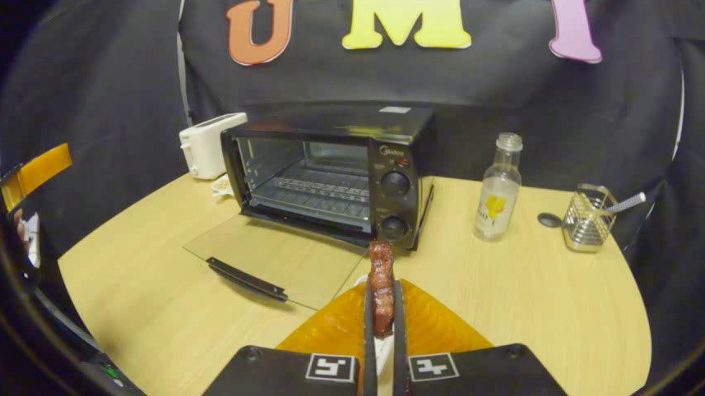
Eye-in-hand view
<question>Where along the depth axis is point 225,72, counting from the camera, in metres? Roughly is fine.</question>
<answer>approximately 0.76 m</answer>
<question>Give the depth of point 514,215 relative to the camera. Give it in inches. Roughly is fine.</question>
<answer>approximately 18 in</answer>
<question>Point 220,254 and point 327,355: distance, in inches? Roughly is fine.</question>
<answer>approximately 17 in</answer>
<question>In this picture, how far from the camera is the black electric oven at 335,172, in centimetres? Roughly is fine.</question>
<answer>approximately 60 cm</answer>
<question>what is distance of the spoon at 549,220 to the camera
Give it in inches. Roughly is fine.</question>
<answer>approximately 17 in</answer>
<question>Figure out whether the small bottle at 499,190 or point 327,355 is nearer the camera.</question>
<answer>point 327,355</answer>
